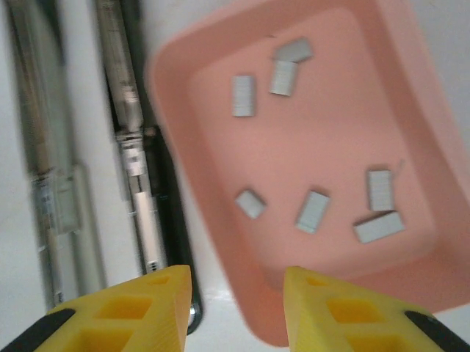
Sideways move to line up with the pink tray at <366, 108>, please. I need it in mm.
Right by 79 millimetres.
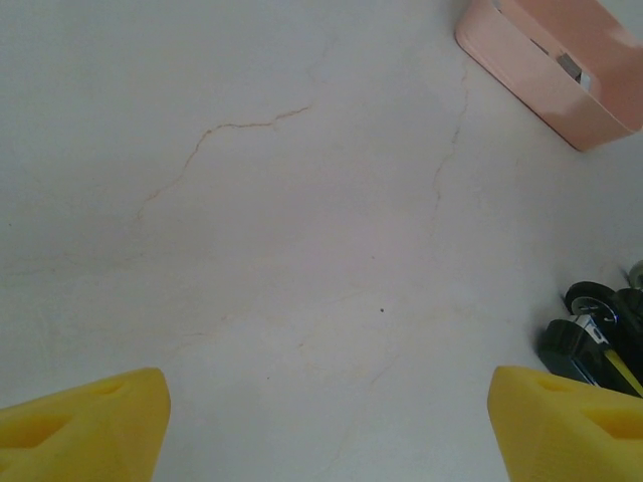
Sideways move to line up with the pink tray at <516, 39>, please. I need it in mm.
Right by 148 millimetres.
